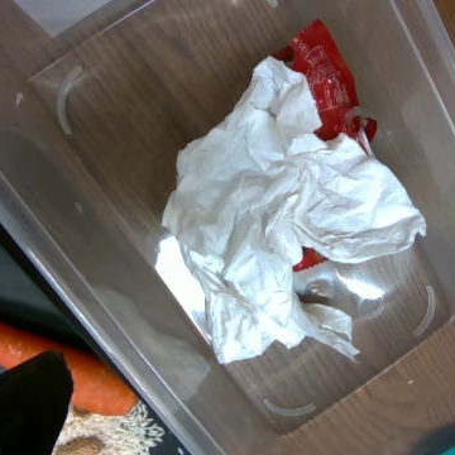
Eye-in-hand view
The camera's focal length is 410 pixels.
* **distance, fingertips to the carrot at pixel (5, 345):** 7.9 inches.
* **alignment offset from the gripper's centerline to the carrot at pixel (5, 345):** 5.8 inches to the left / 3.4 inches down.
